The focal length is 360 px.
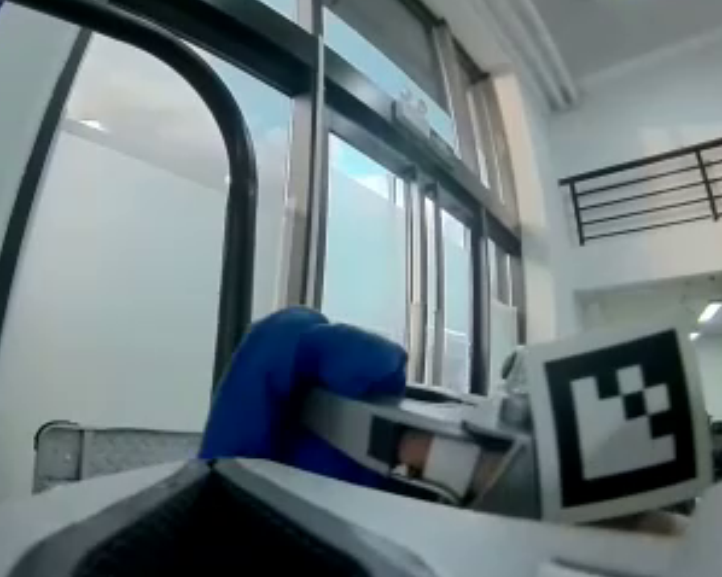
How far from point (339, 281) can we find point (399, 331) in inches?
18.27

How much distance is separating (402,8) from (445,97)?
2.902 ft

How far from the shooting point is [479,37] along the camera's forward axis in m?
3.423

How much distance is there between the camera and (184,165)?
3.354 ft

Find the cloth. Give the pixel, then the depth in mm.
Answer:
(293, 389), 187 mm

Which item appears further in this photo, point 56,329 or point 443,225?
point 443,225

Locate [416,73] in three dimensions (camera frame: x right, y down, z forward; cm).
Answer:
(51.3, -161.9, 271.2)

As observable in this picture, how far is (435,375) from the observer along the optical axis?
1927mm

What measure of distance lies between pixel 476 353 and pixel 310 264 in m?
1.572

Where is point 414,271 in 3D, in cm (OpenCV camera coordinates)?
(26.3, -8.3, 189.5)

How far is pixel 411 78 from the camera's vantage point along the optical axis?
8.586 ft

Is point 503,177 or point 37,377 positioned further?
point 503,177

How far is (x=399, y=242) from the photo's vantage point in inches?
74.21

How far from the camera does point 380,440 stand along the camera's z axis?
165 mm

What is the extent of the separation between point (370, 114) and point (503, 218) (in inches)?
66.86

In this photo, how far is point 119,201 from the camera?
0.836m

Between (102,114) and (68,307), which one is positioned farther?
(102,114)

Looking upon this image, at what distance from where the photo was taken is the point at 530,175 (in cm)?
344.6

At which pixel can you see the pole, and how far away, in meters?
(240, 235), 0.258 meters
